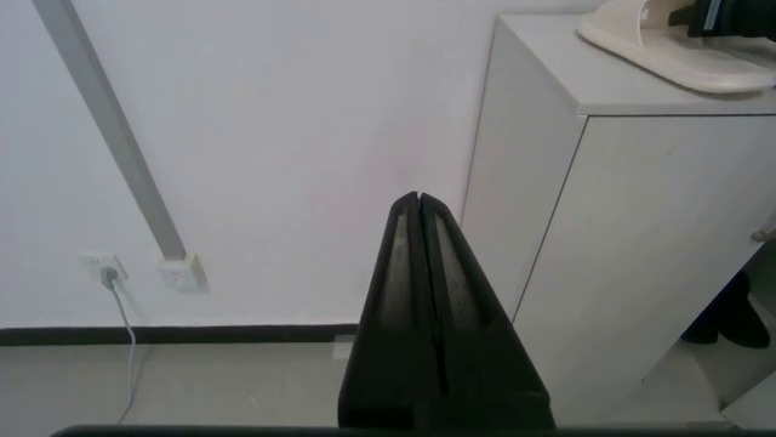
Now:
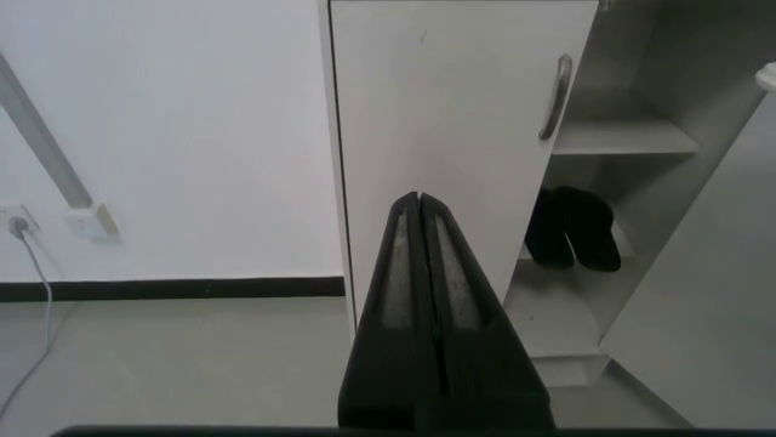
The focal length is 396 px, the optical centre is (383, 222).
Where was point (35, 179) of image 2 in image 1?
[134, 233]
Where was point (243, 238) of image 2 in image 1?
[336, 286]
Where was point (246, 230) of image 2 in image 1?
[341, 279]
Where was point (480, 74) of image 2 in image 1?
[718, 184]
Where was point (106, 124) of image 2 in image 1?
[217, 182]
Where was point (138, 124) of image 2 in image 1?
[251, 181]
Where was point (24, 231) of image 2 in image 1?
[114, 280]
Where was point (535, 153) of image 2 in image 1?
[738, 250]
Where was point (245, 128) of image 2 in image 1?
[362, 185]
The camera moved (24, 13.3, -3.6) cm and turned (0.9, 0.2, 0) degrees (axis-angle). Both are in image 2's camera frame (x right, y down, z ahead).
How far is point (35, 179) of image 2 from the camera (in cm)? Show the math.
In image 1: (134, 233)
Lens distortion: small
Corrected for the turn = (134, 233) rotated by (-0.9, -0.2, 0) degrees = (132, 239)
Parallax in x = 132 - 35 = 97 px
Pixels from centre = 132 - 383 = -251 px
Depth = (focal length * move right - pixels from centre * move ahead) / parallax = (396 * 24 - (-251) * (-3.6)) / 97 = (9504 - 903.6) / 97 = 8600.4 / 97 = 88.7 cm
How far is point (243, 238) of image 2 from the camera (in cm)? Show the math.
In image 1: (336, 286)
Lens distortion: small
Corrected for the turn = (336, 286) rotated by (-0.9, -0.2, 0) degrees = (334, 292)
Parallax in x = 334 - 243 = 91 px
Pixels from centre = 334 - 383 = -49 px
Depth = (focal length * move right - pixels from centre * move ahead) / parallax = (396 * 24 - (-49) * (-3.6)) / 91 = (9504 - 176.4) / 91 = 9327.6 / 91 = 102.5 cm
